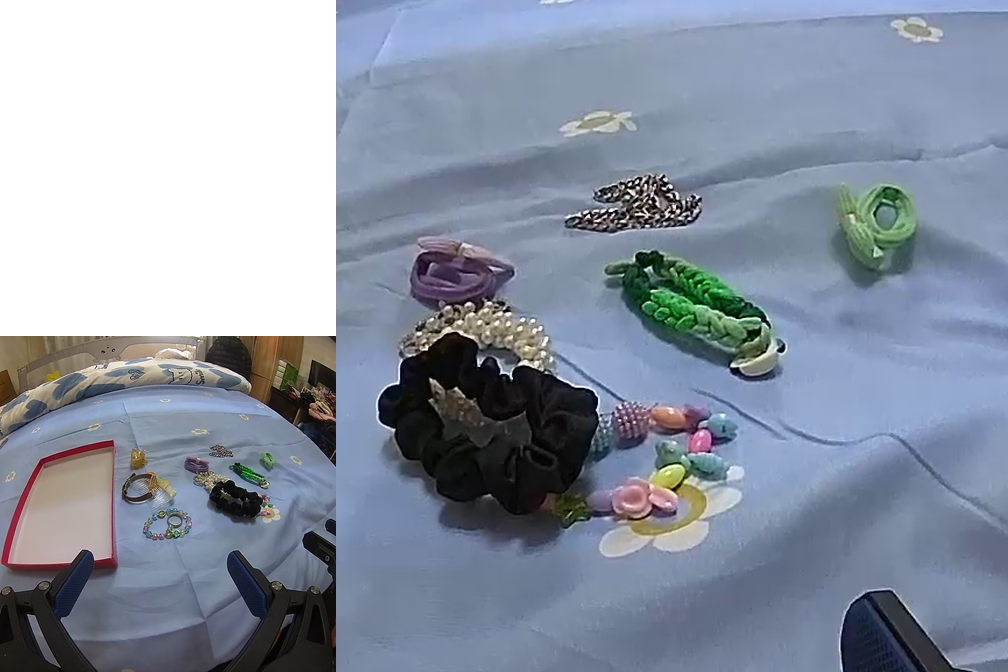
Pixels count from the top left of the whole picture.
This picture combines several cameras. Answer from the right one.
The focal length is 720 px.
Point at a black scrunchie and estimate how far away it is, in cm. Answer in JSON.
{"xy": [492, 430], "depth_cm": 25.4}
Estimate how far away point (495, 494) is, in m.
0.227
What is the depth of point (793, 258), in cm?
31.8
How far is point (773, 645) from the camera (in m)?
0.187
